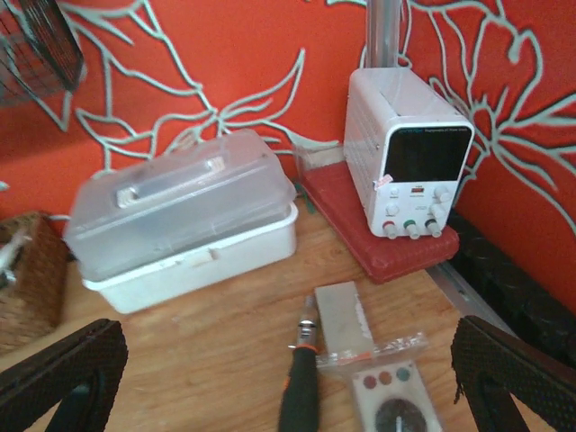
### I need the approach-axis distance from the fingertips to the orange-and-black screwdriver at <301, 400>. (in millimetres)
129 millimetres.

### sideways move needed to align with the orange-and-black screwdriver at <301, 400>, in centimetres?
Right: 1.1 centimetres.

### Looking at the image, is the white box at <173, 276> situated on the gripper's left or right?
Left.

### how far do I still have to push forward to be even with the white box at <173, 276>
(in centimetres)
27.4 centimetres.

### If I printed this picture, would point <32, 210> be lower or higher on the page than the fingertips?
Higher.

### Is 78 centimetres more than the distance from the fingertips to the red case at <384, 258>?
Yep.

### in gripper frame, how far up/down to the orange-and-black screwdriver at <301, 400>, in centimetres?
Down: 21.2 centimetres.

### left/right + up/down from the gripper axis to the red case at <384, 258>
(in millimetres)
Right: 110 millimetres, down: 156 millimetres.

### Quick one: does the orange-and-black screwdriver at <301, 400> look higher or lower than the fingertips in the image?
Lower.

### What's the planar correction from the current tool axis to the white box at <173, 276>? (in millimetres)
Left: 143 millimetres, down: 188 millimetres.

